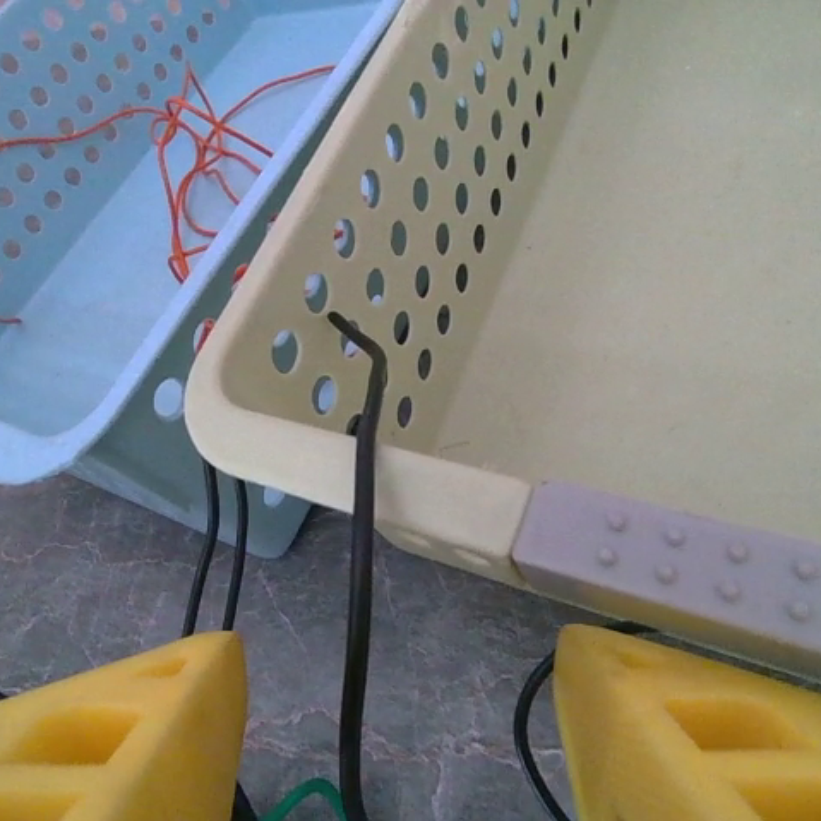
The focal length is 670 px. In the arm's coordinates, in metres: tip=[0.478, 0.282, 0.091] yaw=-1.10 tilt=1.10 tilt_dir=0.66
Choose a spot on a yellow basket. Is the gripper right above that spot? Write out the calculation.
Yellow basket: pixel (473, 515)
Spot straight below the gripper: (505, 736)
Gap right in the picture ≈ 0.015 m (as if seen from straight overhead; perspective puts the point's pixel left of the landing spot)
Gap up in the picture ≈ 0.012 m
Picture right, in the arm's axes = (cos(yaw), sin(yaw)) = (cos(-1.10), sin(-1.10)) = (0.454, -0.891)
Picture up, in the arm's axes = (-sin(yaw), cos(yaw)) = (0.891, 0.454)
Move = gap right · picture right + gap up · picture up = 0.015 · (0.454, -0.891) + 0.012 · (0.891, 0.454) = (0.018, -0.008) m
Goal = tip + move = (0.478, 0.282) + (0.018, -0.008) = (0.496, 0.274) m
Distance to move = √(0.018² + (-0.008)²) = 0.01970 m
Lined up (within 0.02 m)? 0.01970 < 0.02, so yes
